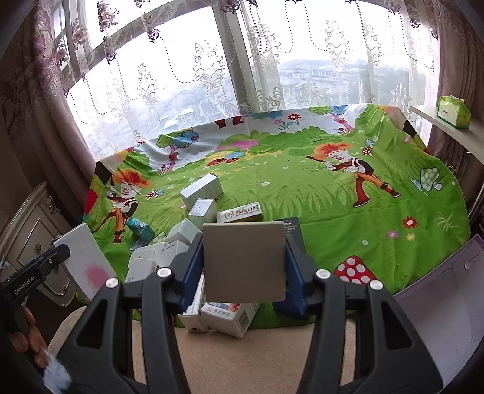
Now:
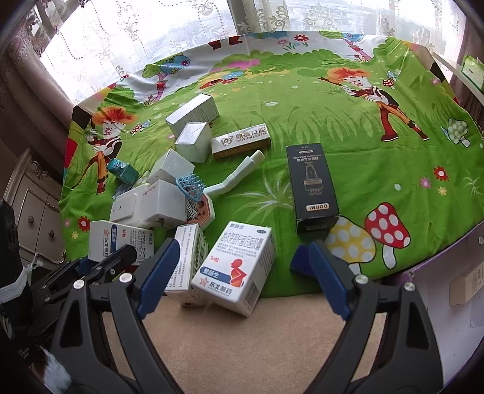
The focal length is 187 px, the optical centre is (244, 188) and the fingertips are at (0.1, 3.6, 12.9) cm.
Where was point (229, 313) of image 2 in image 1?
[226, 336]
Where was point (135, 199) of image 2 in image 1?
[153, 253]
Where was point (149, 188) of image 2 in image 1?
[168, 246]
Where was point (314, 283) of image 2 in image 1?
[292, 319]
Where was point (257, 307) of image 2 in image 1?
[248, 333]
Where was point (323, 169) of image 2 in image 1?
[298, 236]
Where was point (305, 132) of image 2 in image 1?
[289, 207]
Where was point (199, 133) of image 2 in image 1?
[208, 207]
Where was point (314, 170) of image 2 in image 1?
[292, 237]
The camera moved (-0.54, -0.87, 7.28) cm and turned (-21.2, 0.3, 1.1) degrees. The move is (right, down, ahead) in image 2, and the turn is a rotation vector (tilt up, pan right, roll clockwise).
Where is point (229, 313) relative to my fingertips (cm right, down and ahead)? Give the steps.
In image 1: (226, 336)
Lens distortion: too large to triangulate
Estimated depth ≈ 12.6 cm
Right of the camera ≈ -1.3 cm
Down from the camera ≈ 10.1 cm
From the fingertips = (right, down, depth) - fingertips = (-1.3, 10.1, 12.6) - (0.1, 3.6, 12.9) = (-1.4, 6.5, -0.3) cm
Between the fingers? no
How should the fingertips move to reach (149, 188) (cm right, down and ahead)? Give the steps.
In image 1: (168, 246)
Lens distortion: small
Without the rotation = (168, 246) rotated by (21.2, -0.3, -1.1) degrees = (171, 176)
Shift in x = 171 - 149 = 22 px
Pixels from centre = 171 - 244 = -73 px
Depth = (focal length · move right - pixels from centre · move ahead) / shift = (187 · (-0.54) - (-73) · 7.28) / 22 = (-100.98 - (-531.44)) / 22 = 430.46 / 22 = 19.6 cm
Right of the camera ≈ -11.1 cm
Down from the camera ≈ 0.0 cm
From the fingertips = (right, down, depth) - fingertips = (-11.1, 0.0, 19.6) - (0.1, 3.6, 12.9) = (-11.2, -3.6, 6.7) cm
Between the fingers? no
